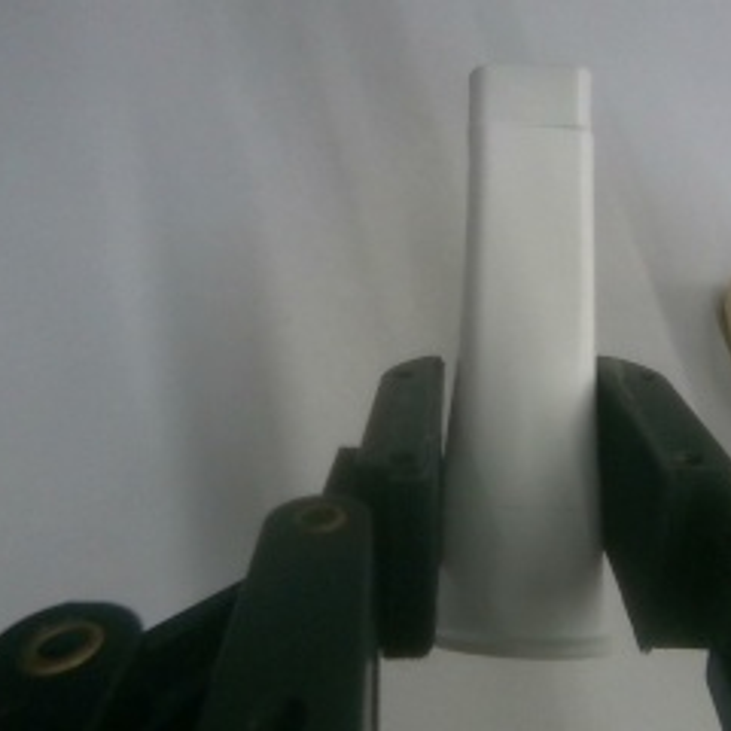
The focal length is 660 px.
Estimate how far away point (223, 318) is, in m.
0.156
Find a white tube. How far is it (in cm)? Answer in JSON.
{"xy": [525, 367], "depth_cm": 8.1}
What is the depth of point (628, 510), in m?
0.072
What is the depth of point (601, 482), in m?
0.081
